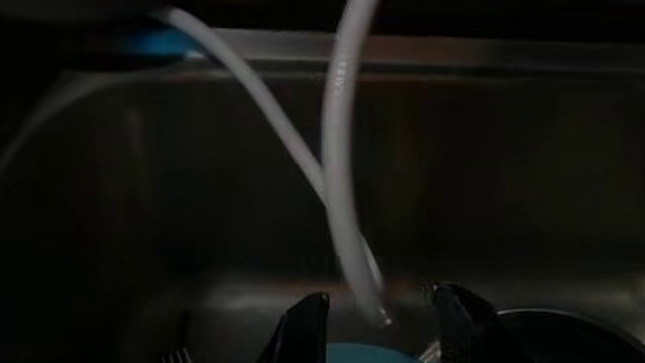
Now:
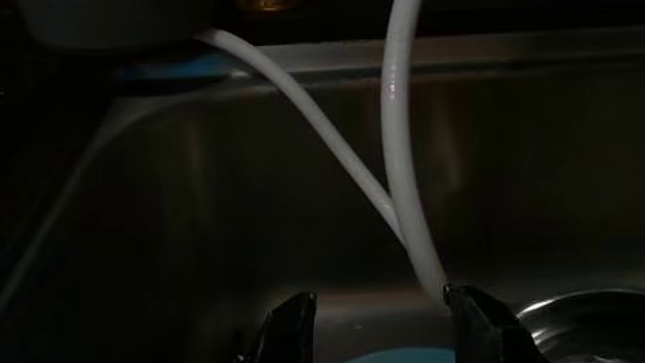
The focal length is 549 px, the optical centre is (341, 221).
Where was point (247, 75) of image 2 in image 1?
[202, 57]
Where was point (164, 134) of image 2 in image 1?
[109, 114]
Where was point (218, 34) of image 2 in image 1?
[174, 13]
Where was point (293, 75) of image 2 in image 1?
[249, 62]
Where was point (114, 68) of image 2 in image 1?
[59, 38]
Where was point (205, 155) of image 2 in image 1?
[152, 138]
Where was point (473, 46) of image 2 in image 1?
[437, 49]
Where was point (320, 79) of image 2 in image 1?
[277, 69]
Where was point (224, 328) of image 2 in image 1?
[163, 314]
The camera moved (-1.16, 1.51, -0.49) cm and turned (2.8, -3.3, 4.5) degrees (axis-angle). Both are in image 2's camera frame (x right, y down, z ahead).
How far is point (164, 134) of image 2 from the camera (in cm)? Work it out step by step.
Same point in image 1: (109, 114)
Lens distortion: small
With the camera's turn undone = (109, 114) rotated by (-2.8, 3.3, -4.5) degrees = (141, 160)
Disparity in y = 160 − 134 = 26 px
Pixels from centre = 160 − 221 = -61 px
Depth = (focal length × move down − pixels from centre × move ahead) / disparity = (549 × 1.51 − (-61) × (-0.49)) / 26 = (828.99 − 29.89) / 26 = 799.1 / 26 = 30.7 cm
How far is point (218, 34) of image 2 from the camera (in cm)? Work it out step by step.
Same point in image 1: (174, 13)
Lens distortion: small
With the camera's turn undone = (174, 13) rotated by (-2.8, 3.3, -4.5) degrees = (196, 58)
Disparity in y = 58 − 34 = 24 px
Pixels from centre = 58 − 221 = -163 px
Depth = (focal length × move down − pixels from centre × move ahead) / disparity = (549 × 1.51 − (-163) × (-0.49)) / 24 = (828.99 − 79.87) / 24 = 749.12 / 24 = 31.2 cm
